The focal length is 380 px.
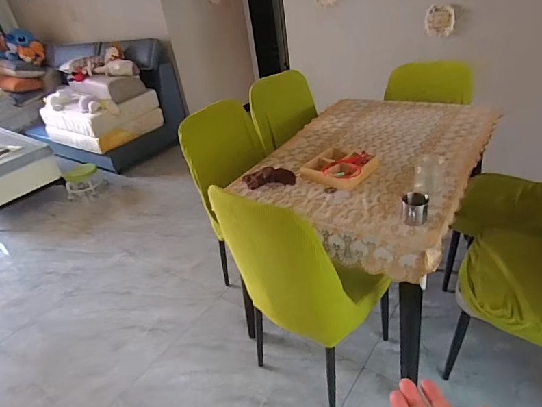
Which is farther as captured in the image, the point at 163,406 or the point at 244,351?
the point at 244,351

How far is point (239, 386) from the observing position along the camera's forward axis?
1.580m

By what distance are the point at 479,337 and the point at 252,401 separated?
3.263ft

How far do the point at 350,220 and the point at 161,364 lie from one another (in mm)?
1109

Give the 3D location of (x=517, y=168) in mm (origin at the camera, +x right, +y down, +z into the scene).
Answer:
(1213, -170, 1881)

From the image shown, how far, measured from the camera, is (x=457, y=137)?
1.537 m

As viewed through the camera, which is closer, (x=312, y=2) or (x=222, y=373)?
(x=222, y=373)

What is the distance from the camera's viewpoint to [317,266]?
1014 millimetres

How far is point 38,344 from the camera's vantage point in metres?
1.905

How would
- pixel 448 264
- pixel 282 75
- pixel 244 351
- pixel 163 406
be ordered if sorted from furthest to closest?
pixel 282 75, pixel 448 264, pixel 244 351, pixel 163 406

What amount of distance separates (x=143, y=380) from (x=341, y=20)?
2.466 m

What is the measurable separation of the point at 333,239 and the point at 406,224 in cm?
21.7

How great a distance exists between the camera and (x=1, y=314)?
7.042 feet

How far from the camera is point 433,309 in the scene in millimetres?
1947

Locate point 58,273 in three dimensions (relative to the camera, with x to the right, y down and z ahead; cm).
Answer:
(-132.3, 43.7, 237.5)

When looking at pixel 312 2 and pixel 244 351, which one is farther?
pixel 312 2

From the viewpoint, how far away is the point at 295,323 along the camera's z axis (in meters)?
1.224

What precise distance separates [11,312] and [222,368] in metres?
1.331

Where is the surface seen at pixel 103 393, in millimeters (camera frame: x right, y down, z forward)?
(-730, 829, 1665)

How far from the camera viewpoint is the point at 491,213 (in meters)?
1.697

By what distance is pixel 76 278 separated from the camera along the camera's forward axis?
2300mm

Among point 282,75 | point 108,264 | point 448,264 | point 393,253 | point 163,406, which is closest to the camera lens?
point 393,253

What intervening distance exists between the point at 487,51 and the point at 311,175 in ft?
5.551
